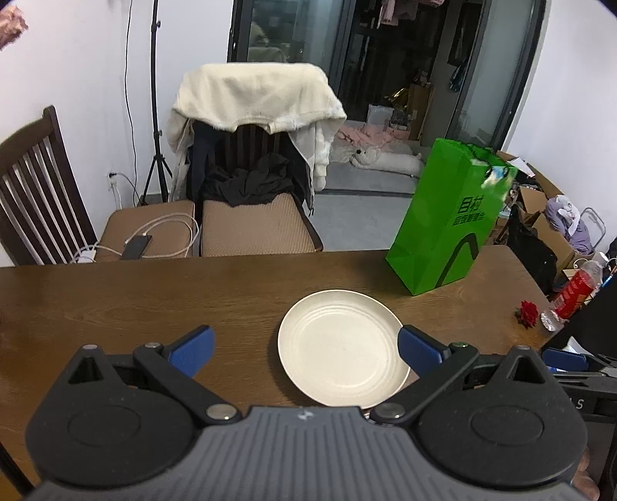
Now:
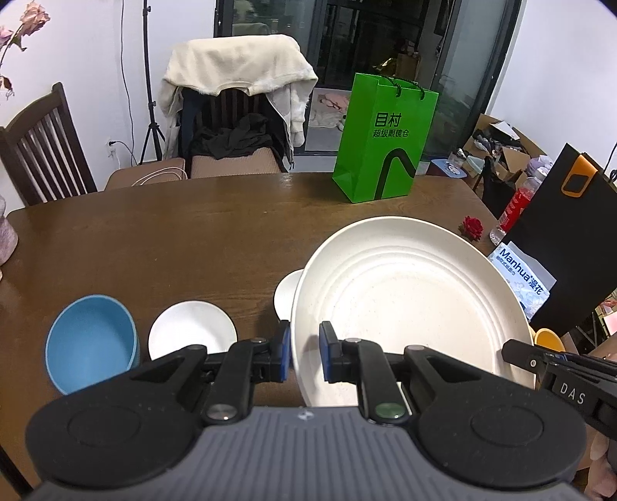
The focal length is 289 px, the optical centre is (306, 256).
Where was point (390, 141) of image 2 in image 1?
[466, 227]
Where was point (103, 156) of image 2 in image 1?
[102, 189]
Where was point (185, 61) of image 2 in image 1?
[198, 88]
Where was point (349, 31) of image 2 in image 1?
[359, 57]
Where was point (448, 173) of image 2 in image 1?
hidden
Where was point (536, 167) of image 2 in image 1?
[555, 209]
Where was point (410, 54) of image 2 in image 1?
[422, 85]
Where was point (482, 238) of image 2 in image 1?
[537, 324]
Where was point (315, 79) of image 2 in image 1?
[343, 118]
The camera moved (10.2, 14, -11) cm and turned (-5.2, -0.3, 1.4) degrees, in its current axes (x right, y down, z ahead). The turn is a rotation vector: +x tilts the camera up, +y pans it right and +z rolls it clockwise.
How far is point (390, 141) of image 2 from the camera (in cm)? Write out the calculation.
Same point in image 1: (466, 227)
Lens distortion: too large to triangulate
Depth by eye: about 54.1 cm
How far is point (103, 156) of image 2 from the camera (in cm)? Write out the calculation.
Same point in image 1: (102, 189)
Lens distortion: too large to triangulate
Depth by eye: about 117.3 cm
